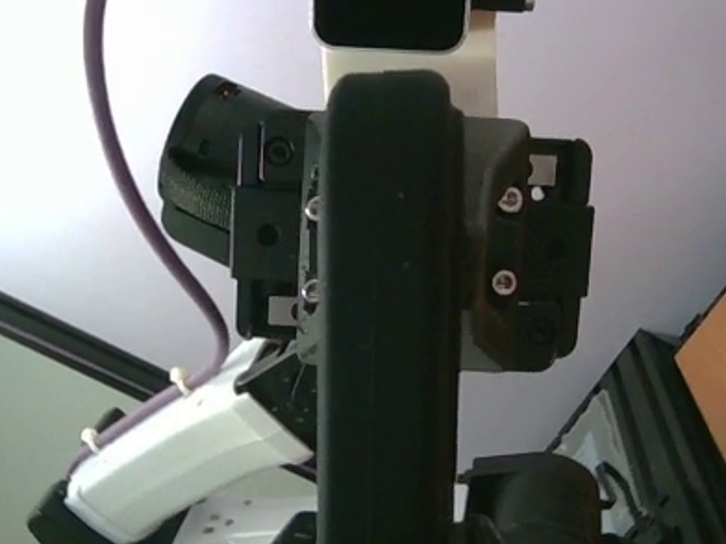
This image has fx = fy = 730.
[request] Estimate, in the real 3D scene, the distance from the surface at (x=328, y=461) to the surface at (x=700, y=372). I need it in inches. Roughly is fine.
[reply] 21 in
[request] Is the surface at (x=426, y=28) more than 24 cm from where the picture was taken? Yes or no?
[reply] no
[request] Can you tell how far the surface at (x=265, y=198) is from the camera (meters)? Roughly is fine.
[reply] 0.21 m
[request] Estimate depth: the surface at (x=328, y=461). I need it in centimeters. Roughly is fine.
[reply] 7 cm
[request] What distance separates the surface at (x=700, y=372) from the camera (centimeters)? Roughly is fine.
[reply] 54 cm
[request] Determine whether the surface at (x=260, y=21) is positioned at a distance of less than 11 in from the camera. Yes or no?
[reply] no
